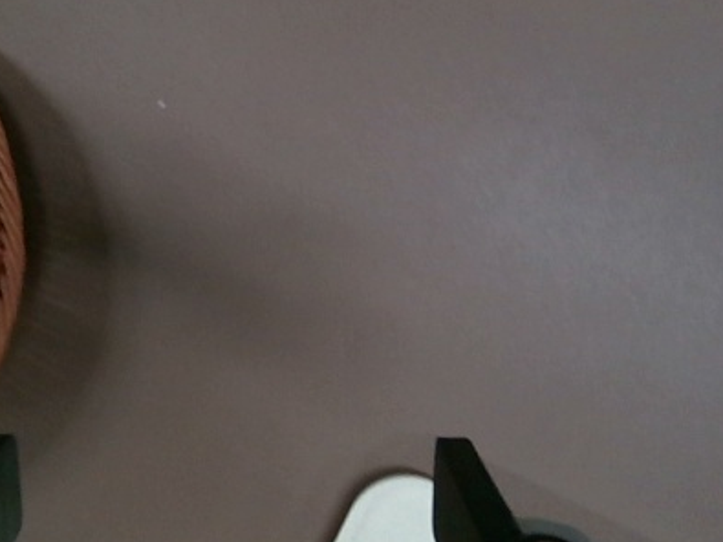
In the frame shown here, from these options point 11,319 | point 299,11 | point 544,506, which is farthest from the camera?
point 544,506

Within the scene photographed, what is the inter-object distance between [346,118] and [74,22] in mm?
162

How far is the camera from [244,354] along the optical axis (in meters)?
0.395

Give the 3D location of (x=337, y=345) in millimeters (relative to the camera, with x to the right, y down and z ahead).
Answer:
(-14, 40, 394)

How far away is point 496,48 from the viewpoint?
37.5 centimetres

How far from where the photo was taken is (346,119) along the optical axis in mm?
379

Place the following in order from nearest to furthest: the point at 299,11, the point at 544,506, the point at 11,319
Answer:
the point at 11,319, the point at 299,11, the point at 544,506

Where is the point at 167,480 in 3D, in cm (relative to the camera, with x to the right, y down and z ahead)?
(-11.1, 11.9, 40.4)

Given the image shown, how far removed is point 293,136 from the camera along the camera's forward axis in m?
0.381

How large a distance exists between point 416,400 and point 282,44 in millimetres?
206

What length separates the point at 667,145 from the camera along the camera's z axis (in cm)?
38.0

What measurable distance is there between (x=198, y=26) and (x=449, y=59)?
13.7 centimetres

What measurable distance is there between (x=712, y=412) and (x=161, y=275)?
11.87 inches

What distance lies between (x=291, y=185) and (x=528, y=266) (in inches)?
5.23

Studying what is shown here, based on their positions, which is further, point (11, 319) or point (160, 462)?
point (160, 462)

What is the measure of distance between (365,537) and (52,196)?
0.257 meters

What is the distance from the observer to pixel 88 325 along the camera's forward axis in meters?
0.393

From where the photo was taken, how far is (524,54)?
375 mm

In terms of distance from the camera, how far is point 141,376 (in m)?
0.397

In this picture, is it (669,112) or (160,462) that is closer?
(669,112)

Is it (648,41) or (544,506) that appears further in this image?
(544,506)

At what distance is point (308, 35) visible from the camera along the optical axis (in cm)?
37.4

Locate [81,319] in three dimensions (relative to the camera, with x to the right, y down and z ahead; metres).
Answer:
(-0.160, 0.028, 0.393)
